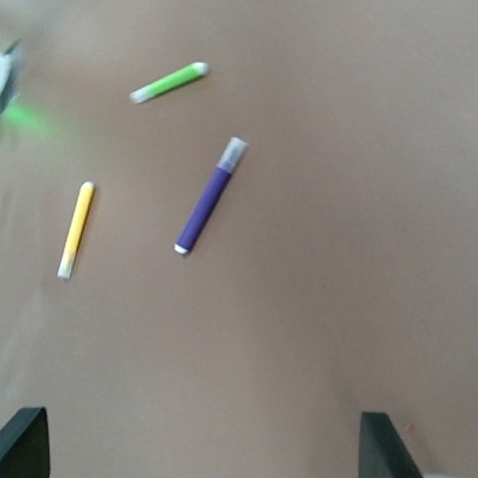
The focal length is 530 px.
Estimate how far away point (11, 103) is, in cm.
106.1
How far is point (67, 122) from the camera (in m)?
0.85
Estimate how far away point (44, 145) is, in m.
0.88
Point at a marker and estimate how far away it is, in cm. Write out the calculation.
Pixel: (236, 147)
Edges: (180, 252), (240, 139)
Apparent size = √((240 − 180)² + (252 − 139)²) = 128 px
Physical size ≈ 13.1 cm
Distance = focal length × physical size / apparent size = 530 × 13.1 / 128 = 54.2 cm
